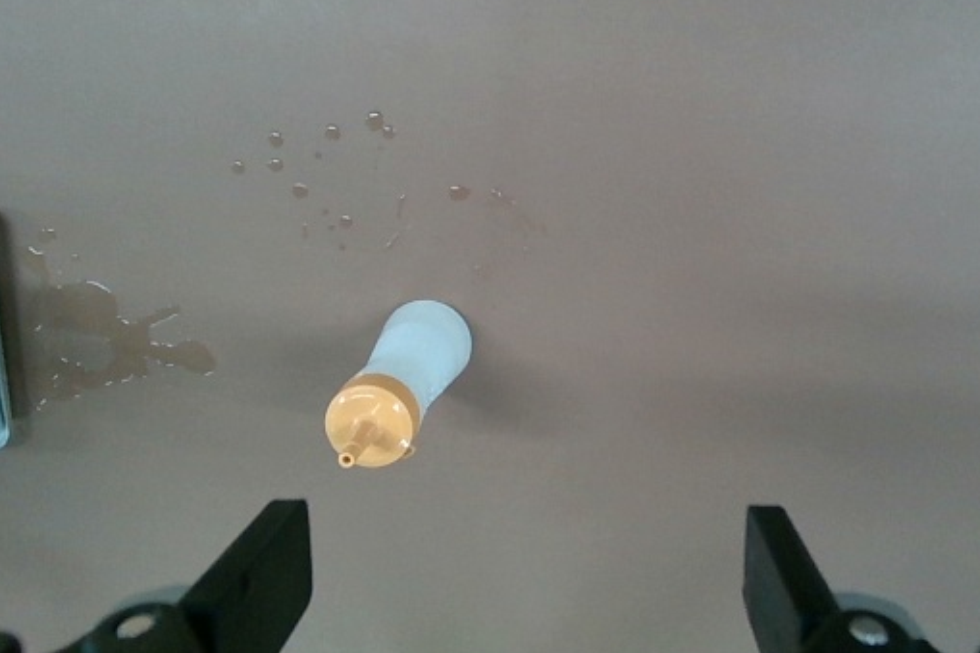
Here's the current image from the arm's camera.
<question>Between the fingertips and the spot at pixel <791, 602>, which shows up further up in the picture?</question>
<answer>In the picture, the fingertips appear further up.</answer>
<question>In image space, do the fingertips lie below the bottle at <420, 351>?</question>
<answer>Yes.</answer>
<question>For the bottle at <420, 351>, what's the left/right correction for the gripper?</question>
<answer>Approximately 95 mm left.</answer>
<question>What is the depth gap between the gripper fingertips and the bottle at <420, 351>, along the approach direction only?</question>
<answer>The bottle at <420, 351>: 339 mm.</answer>
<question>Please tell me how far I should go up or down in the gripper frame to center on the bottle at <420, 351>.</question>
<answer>Move 49 mm down.</answer>
